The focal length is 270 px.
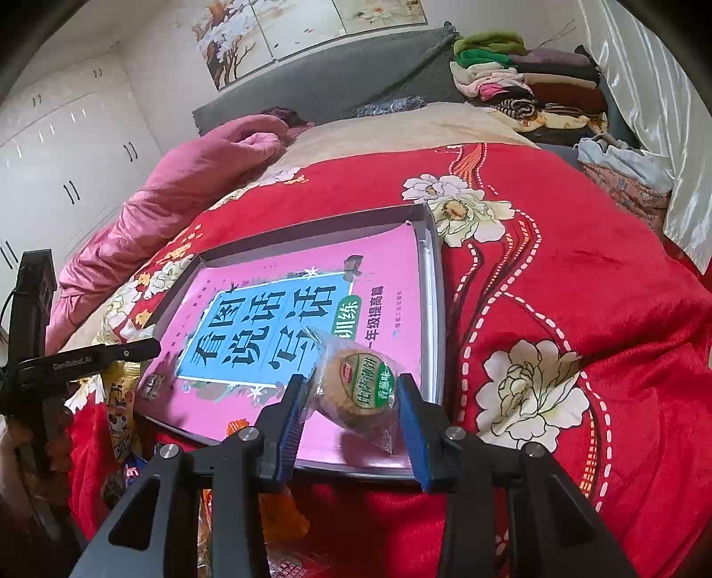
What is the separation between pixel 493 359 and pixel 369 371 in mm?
76

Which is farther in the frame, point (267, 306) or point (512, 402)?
point (267, 306)

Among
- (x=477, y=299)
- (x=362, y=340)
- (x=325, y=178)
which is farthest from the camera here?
(x=325, y=178)

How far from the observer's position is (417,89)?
4.366 feet

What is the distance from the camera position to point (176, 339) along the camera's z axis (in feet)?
0.850

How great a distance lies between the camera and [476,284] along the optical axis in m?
0.171

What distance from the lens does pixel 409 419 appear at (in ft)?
0.298

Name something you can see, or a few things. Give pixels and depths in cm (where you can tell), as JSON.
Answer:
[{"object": "grey cardboard box", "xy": [434, 276]}, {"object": "red floral blanket", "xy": [556, 248], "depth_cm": 16.4}, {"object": "clear-wrapped round biscuit", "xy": [356, 387]}, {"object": "pink book", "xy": [285, 284], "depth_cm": 25.9}]

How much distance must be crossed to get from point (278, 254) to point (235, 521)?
0.956 feet

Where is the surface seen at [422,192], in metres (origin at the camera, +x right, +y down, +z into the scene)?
(0.092, -0.156, 0.328)

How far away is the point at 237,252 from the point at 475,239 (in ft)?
0.904

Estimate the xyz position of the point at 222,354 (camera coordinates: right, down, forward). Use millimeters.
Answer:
(-114, 38, 219)

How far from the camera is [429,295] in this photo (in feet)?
0.621

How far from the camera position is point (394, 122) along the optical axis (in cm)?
91.0

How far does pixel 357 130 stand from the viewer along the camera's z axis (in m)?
0.905

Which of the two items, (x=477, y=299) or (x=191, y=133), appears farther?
(x=191, y=133)

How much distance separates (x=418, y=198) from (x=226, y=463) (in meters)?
0.339

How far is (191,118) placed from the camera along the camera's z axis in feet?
5.686
